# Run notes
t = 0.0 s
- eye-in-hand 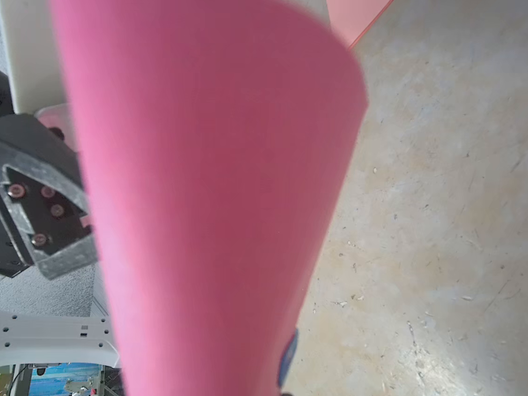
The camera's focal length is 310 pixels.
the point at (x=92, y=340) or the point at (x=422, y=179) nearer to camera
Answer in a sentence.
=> From the camera's viewpoint, the closer of the point at (x=92, y=340) and the point at (x=422, y=179) is the point at (x=422, y=179).
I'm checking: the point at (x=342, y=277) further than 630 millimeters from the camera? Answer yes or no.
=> No.
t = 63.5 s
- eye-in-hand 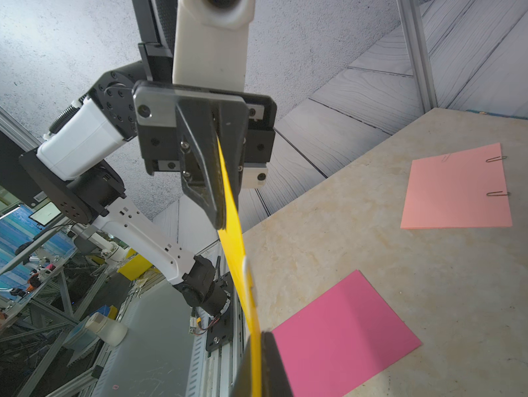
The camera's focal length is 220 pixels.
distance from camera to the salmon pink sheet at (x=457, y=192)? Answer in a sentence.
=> The salmon pink sheet at (x=457, y=192) sits 411 millimeters from the camera.
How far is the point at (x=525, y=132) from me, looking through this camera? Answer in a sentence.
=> From the viewpoint of this photo, the point at (x=525, y=132) is 424 millimeters away.
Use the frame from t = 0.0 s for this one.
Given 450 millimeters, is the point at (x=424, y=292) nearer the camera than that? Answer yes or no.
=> Yes.
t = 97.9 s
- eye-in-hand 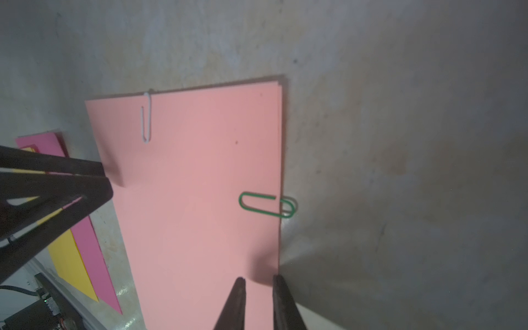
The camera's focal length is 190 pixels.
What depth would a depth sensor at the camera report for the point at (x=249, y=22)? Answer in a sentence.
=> From the viewpoint of this photo, the point at (x=249, y=22) is 66 millimeters away.
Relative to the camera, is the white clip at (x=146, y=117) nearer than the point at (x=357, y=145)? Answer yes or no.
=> No.
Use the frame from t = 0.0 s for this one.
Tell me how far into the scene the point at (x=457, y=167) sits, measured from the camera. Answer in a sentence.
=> In camera coordinates, the point at (x=457, y=167) has a depth of 216 millimeters.
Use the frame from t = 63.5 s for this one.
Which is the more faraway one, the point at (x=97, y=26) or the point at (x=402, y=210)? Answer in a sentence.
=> Measured from the camera, the farther of the point at (x=97, y=26) and the point at (x=402, y=210) is the point at (x=97, y=26).
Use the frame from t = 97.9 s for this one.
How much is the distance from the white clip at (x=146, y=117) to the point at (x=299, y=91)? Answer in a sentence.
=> A straight line from the white clip at (x=146, y=117) to the point at (x=299, y=91) would be 88 millimeters long.
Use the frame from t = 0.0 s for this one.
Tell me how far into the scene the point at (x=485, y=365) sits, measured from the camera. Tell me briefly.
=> The point at (x=485, y=365) sits 183 millimeters from the camera.
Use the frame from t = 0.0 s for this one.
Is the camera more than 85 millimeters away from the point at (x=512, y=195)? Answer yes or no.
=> Yes.
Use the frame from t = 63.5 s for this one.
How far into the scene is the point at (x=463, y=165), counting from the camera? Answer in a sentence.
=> Measured from the camera, the point at (x=463, y=165) is 446 millimeters away.
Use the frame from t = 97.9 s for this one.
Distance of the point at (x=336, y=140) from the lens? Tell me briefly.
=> The depth of the point at (x=336, y=140) is 63 millimeters.
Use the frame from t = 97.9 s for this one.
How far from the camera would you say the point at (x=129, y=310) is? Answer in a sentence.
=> From the lens, the point at (x=129, y=310) is about 204 millimeters away.
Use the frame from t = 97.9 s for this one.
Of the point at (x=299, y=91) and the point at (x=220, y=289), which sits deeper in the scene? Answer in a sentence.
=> In terms of distance to the camera, between the point at (x=299, y=91) and the point at (x=220, y=289) the larger belongs to the point at (x=220, y=289).
